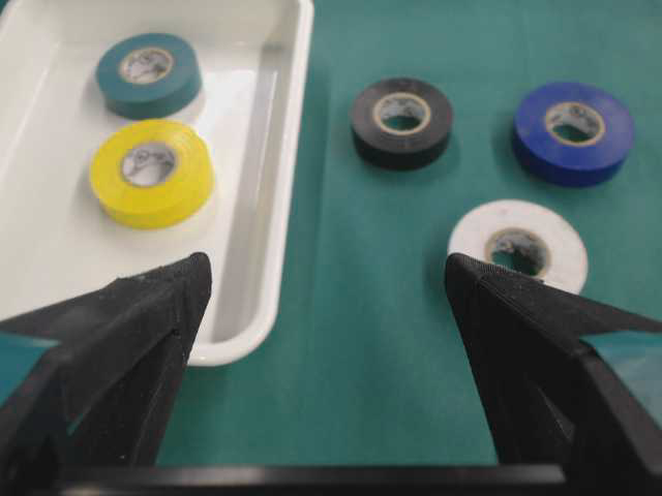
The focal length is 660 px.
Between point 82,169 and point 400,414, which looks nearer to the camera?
point 400,414

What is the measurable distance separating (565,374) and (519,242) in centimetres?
30.0

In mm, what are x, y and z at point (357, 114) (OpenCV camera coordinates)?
(23, -86, 438)

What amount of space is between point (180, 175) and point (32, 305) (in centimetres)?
11.7

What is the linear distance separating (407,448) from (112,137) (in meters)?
0.266

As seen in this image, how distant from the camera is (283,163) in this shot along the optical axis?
1.275 feet

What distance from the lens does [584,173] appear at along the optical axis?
40.7 cm

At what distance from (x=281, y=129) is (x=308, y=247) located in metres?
0.076

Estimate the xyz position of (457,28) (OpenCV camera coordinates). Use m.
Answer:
(0.104, -0.165, 0.505)

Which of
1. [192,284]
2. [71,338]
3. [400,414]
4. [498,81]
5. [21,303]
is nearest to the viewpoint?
[71,338]

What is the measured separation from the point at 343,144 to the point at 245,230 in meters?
0.093

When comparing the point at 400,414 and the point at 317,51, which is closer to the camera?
the point at 400,414

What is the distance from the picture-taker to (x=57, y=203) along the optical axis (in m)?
0.429

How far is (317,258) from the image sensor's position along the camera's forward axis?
0.401 metres

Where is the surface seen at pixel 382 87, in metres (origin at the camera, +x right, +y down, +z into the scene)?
(0.041, -0.107, 0.451)

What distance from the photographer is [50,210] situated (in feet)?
1.401

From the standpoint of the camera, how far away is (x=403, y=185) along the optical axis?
0.428 metres

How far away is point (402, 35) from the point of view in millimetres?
503

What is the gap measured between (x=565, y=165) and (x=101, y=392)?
0.363 meters

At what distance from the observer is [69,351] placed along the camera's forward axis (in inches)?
3.77

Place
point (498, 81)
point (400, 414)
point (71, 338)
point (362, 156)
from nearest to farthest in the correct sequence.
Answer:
point (71, 338) < point (400, 414) < point (362, 156) < point (498, 81)

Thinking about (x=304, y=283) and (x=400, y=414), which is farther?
(x=304, y=283)

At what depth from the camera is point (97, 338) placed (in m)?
0.102
